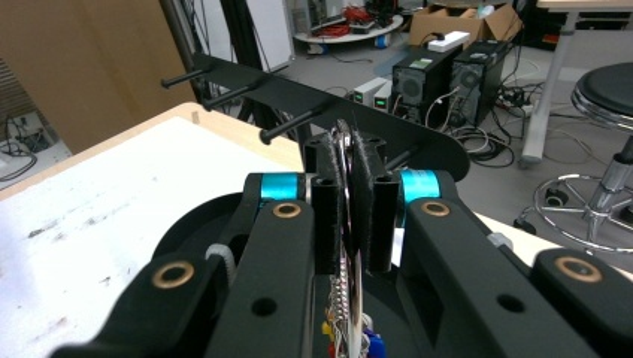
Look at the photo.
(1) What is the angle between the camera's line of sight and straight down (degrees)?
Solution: Approx. 52 degrees.
